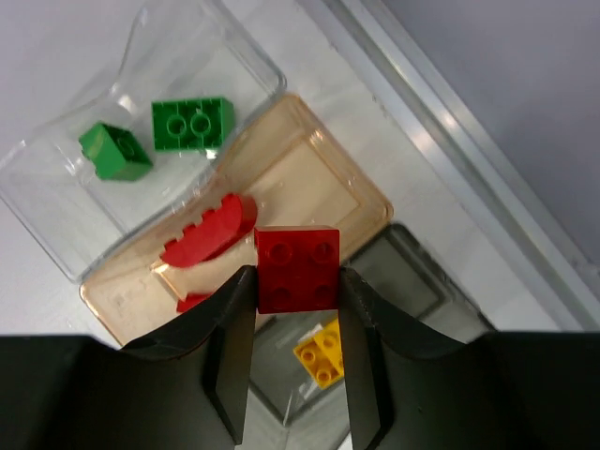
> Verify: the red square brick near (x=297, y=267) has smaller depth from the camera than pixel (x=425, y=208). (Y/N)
Y
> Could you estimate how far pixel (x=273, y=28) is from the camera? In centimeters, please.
Around 23.9 cm.
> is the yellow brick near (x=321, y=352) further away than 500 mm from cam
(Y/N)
N
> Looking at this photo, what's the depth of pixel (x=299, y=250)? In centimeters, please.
That's 13.9 cm.
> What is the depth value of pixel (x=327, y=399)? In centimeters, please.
Somewhere near 25.7 cm.
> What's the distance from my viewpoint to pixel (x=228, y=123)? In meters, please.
It's roughly 0.230 m from the lens.
